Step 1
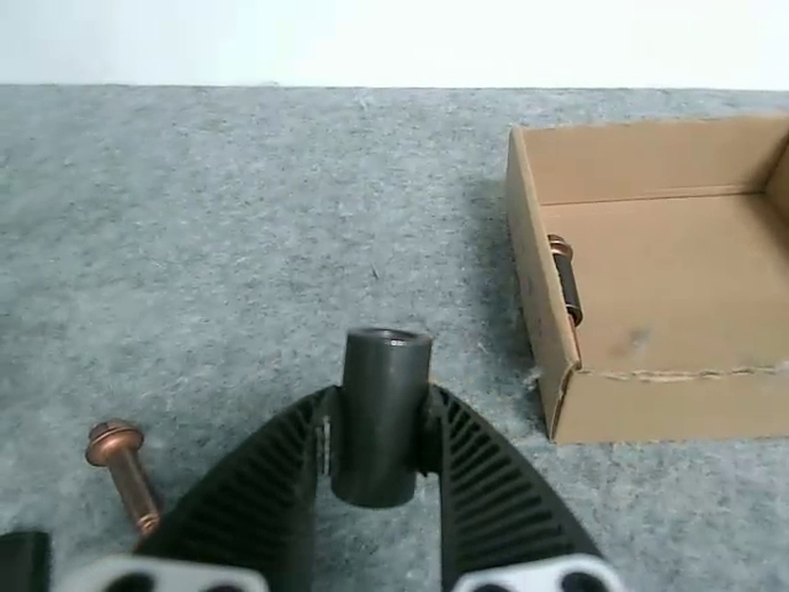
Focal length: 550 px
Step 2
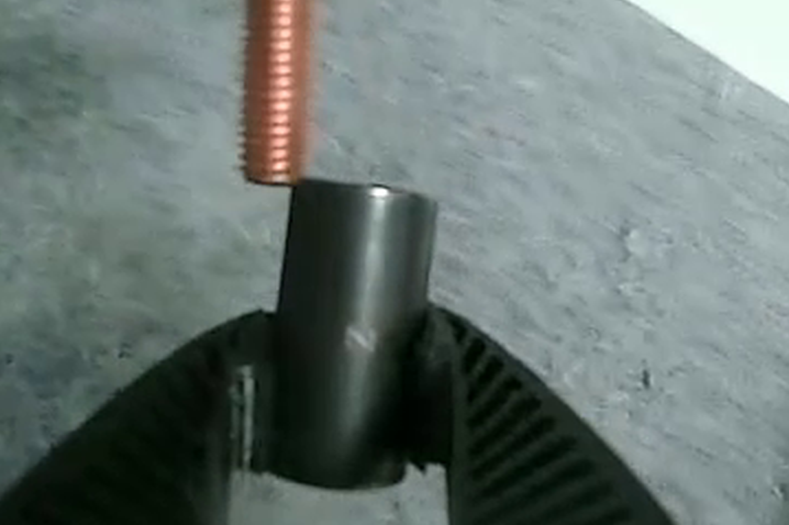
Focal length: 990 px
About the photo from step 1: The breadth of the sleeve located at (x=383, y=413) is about 2 cm.
